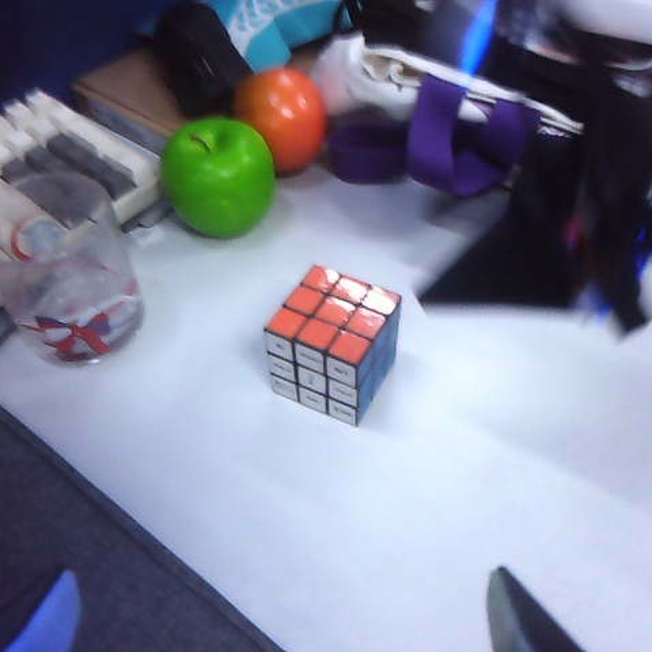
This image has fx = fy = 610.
Relative to the gripper, is the green apple @ (216,162) on the left? Answer yes or no.
Answer:
Yes
distance gripper fingertips→the cube @ (332,333) in inches? A rough figure will do.
Answer:
Approx. 9 inches
